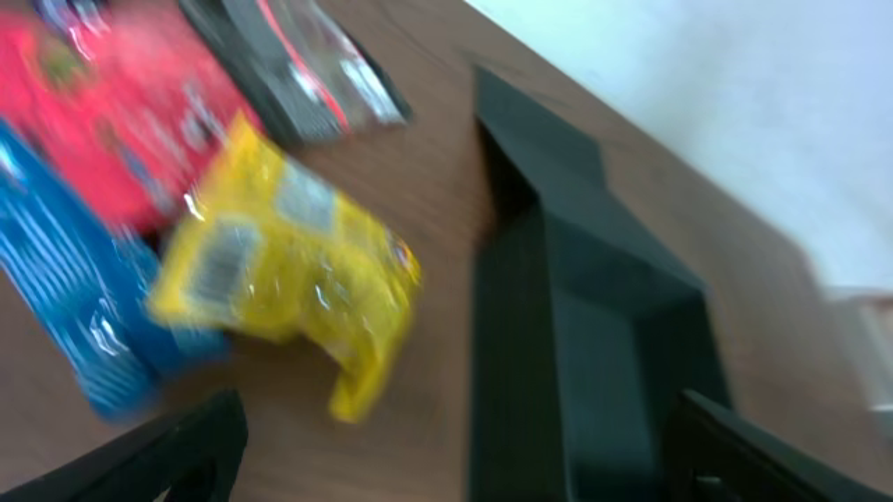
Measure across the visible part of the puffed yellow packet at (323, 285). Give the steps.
Actual span ≈ 11.6 cm
Edge pixels: (190, 212), (405, 331)
Span in pixels = √((405 − 190)² + (331 − 212)²) = 246 px
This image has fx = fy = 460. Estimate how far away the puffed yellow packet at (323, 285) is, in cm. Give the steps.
Distance = focal length × actual span ÷ span in pixels = 460 × 11.6 ÷ 246 = 21.7 cm
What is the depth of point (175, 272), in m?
0.19
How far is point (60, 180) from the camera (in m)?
0.18
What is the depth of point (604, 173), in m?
0.54
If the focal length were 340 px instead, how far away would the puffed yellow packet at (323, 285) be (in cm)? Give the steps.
Distance = focal length × actual span ÷ span in pixels = 340 × 11.6 ÷ 246 = 16.0 cm
